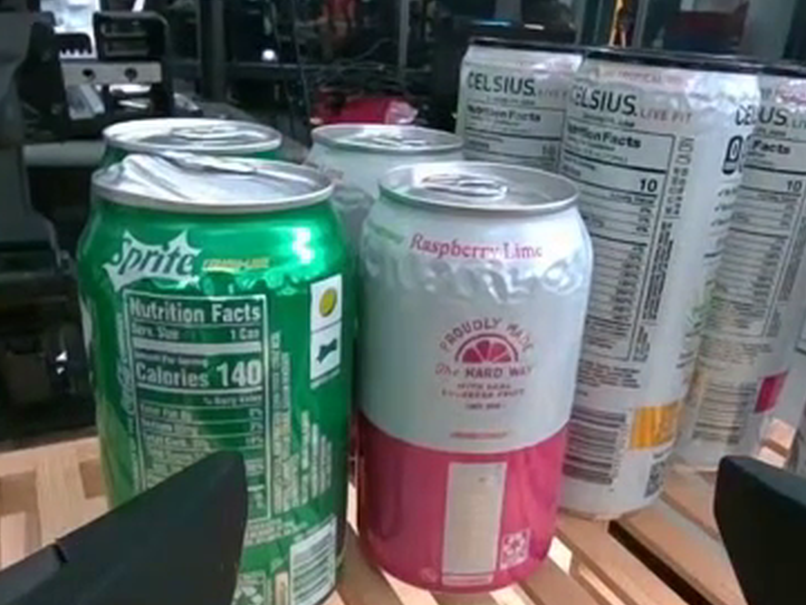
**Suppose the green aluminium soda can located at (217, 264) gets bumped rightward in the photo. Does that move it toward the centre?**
yes

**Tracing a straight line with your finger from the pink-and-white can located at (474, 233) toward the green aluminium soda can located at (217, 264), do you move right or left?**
left

